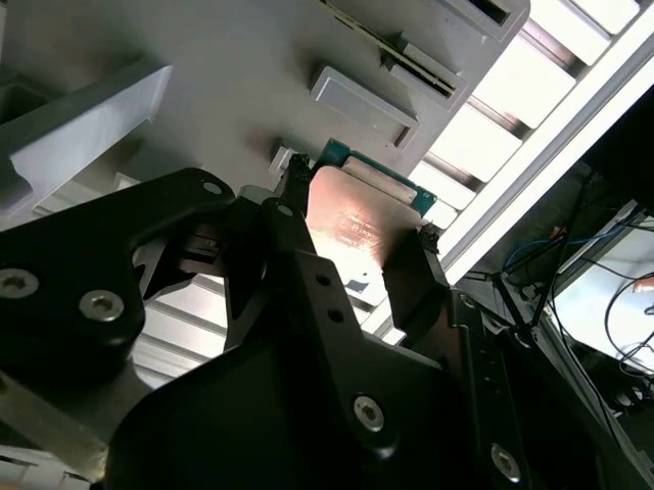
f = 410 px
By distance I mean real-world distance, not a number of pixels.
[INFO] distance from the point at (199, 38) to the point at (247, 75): 2.8 centimetres
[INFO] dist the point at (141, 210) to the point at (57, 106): 7.8 centimetres
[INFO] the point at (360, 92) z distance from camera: 20.2 centimetres
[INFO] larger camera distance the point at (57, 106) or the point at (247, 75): the point at (247, 75)
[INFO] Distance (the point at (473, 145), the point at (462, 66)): 4.8 centimetres
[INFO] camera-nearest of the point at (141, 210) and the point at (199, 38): the point at (141, 210)
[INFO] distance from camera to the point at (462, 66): 20.5 centimetres
